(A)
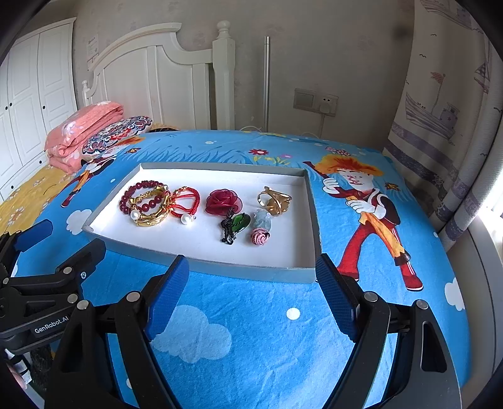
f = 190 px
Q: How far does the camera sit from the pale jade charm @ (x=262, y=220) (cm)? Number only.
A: 22.5
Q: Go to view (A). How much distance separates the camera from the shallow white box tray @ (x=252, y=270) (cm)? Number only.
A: 16.6
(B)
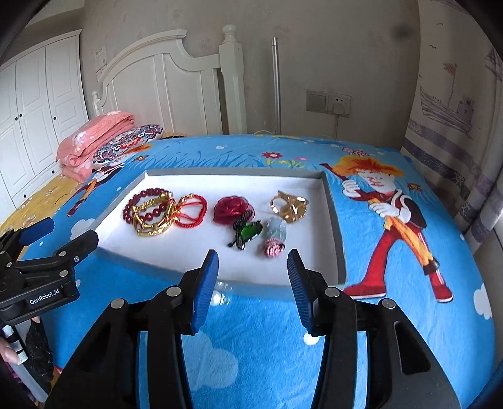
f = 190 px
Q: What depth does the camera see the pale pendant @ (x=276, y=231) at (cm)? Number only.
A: 19.2
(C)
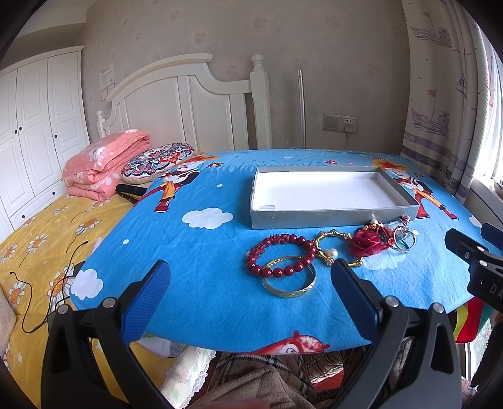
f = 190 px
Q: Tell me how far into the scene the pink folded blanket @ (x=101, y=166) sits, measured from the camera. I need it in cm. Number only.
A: 77.2
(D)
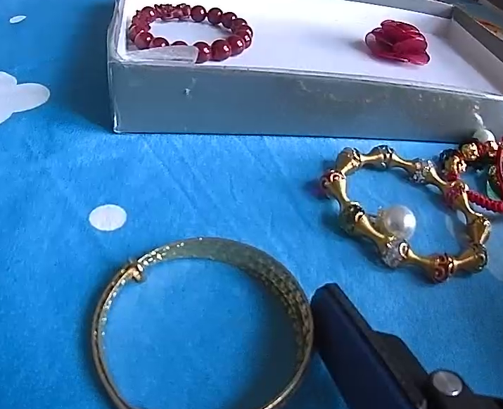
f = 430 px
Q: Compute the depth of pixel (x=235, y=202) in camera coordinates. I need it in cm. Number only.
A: 15.6
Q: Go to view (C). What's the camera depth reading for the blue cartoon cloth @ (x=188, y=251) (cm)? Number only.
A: 25.3
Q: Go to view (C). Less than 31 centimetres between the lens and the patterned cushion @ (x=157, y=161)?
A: no
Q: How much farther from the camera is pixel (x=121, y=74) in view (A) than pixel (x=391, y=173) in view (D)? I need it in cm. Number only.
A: 61.3
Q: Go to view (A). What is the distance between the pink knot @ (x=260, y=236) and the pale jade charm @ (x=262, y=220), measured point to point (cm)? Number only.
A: 2.9
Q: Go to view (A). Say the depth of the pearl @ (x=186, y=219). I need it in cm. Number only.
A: 23.2
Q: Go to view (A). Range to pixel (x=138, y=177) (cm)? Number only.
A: 29.7
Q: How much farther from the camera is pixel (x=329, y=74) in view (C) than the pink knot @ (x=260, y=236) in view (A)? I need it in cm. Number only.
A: 50.4
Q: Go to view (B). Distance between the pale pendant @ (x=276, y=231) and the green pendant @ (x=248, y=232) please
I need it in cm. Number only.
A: 3.0
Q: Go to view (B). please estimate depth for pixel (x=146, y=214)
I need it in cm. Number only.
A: 23.2
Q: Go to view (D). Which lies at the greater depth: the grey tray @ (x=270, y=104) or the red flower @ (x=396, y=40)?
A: red flower
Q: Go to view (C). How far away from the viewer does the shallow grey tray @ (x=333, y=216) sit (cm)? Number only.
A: 25.8
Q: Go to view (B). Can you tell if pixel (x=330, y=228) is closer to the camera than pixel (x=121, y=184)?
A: yes
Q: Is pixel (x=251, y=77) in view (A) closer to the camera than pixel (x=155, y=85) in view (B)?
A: yes
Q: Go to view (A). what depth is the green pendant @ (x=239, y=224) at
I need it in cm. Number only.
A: 22.9
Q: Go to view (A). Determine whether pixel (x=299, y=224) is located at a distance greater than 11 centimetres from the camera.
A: yes
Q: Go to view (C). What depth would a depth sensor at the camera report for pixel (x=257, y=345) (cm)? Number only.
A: 14.1
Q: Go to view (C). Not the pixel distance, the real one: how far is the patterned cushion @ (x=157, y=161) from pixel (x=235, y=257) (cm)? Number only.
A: 65.7
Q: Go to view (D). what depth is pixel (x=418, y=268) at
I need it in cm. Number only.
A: 14.4
